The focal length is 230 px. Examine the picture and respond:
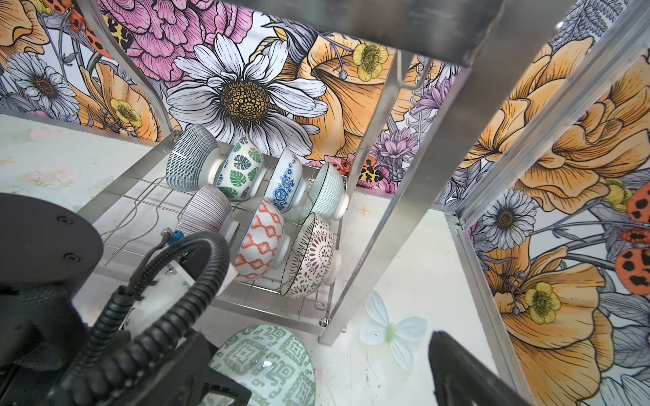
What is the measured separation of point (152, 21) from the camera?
0.391 meters

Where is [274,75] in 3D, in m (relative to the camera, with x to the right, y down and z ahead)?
(-0.084, -0.246, 0.428)

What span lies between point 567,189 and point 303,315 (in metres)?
0.481

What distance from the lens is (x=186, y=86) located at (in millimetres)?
461

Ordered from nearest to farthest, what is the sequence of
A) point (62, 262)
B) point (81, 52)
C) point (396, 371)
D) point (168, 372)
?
point (168, 372) < point (62, 262) < point (396, 371) < point (81, 52)

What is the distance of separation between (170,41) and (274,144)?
0.810ft

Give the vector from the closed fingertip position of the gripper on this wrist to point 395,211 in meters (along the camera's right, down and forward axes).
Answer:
(0.051, -0.052, 0.052)

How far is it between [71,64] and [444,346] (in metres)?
0.736

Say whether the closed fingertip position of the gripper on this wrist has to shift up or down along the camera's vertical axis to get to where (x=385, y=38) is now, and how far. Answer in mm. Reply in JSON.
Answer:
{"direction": "up", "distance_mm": 114}

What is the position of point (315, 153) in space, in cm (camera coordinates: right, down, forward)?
(-0.9, -13.6, 53.8)

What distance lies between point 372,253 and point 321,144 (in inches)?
15.23

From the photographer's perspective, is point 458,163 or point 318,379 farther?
point 318,379

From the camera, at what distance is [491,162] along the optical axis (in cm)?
50.4

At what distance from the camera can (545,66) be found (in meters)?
0.376

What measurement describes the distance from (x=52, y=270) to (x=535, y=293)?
0.596 m

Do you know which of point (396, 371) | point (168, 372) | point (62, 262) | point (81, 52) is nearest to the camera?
point (168, 372)

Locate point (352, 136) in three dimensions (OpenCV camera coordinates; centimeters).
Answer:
(7.4, -16.1, 49.8)

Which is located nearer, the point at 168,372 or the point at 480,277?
the point at 168,372

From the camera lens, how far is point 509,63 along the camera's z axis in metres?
0.088

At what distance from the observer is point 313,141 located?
1.690ft

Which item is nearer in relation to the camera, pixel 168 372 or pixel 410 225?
pixel 168 372

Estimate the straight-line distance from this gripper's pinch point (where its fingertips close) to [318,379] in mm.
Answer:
254

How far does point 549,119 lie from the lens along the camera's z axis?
406 mm

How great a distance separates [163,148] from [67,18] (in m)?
0.252

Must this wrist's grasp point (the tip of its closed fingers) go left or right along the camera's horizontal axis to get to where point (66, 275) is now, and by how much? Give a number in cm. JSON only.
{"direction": "left", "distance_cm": 11.9}

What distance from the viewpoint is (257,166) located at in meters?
0.371

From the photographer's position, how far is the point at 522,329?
40.9cm
